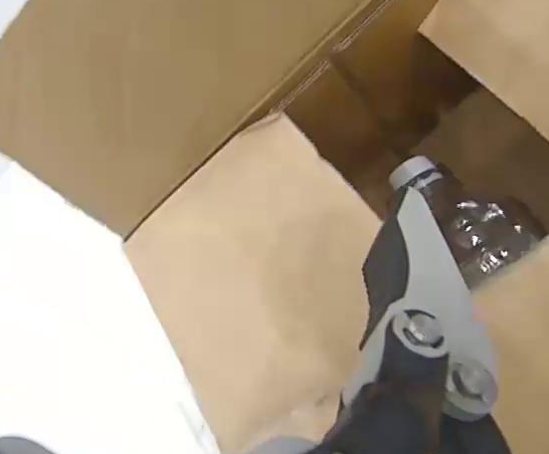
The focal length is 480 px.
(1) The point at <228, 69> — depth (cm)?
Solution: 24.5 cm.
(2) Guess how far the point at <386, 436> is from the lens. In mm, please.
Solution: 80 mm.
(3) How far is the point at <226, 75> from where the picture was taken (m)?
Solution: 0.246 m.
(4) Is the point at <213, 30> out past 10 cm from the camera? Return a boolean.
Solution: True
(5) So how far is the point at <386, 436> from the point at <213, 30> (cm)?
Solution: 20.4 cm.
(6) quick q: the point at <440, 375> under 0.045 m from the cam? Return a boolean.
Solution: False
